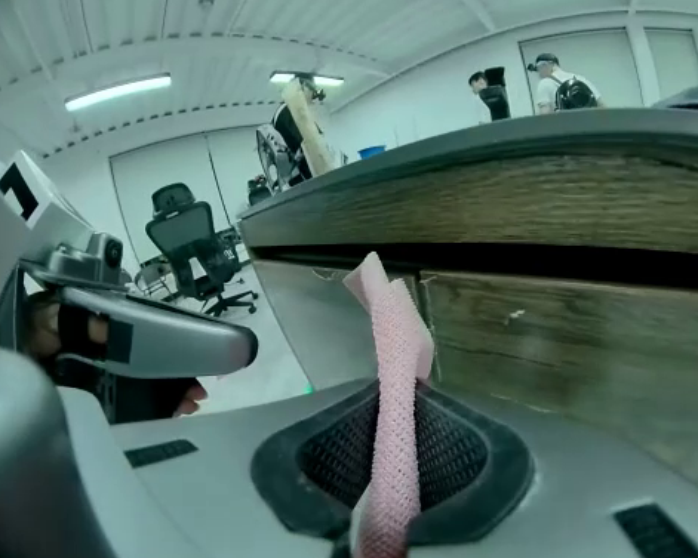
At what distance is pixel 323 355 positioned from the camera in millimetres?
392

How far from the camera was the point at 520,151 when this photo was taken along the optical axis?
7.8 cm

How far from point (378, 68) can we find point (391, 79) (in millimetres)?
388

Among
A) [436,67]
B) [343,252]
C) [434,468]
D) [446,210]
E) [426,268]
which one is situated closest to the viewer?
[434,468]

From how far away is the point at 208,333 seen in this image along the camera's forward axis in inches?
4.26

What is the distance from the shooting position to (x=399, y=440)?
7.9 cm

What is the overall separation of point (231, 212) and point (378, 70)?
11.676ft

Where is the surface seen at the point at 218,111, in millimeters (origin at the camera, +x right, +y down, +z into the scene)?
(-2456, -2880, 3277)

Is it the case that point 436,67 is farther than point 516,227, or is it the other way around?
point 436,67

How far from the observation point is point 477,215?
109mm

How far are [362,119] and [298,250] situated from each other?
4741mm

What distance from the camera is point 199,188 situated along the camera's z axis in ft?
11.741

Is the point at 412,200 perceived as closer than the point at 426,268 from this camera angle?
Yes

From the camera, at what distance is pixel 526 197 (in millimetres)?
85

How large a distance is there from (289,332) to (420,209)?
40.7cm

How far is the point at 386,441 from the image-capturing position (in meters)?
0.081

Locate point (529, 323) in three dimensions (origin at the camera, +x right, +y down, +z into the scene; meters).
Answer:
(0.115, 0.031, 0.114)

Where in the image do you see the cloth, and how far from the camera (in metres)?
(393, 379), 0.090 metres

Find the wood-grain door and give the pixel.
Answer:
(618,350)
